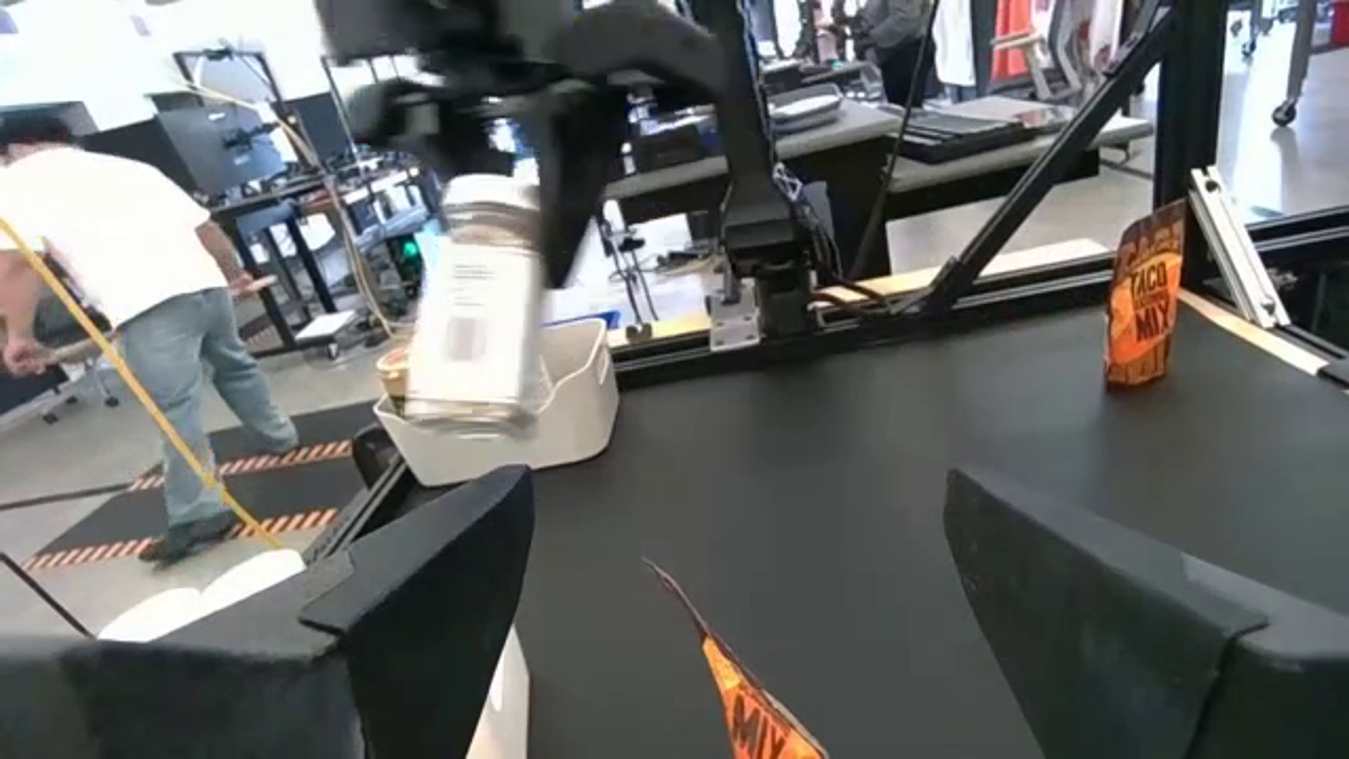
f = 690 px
> In OpenGL-style texture coordinates with v = 0 at the bottom of the image, which has the greater v, the white lid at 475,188 or the white-lidded jar?
[A] the white lid
[B] the white-lidded jar
[A] the white lid
> In a horizontally flipped copy of this photo, which side of the white-lidded jar would the orange taco sachet at 1145,285 be on: left or right?
[A] right
[B] left
[B] left
> Suppose the orange taco sachet at 1145,285 stays put and the white lid is blown toward it. Would the white lid drift to the right in the photo?
[A] yes
[B] no
[A] yes
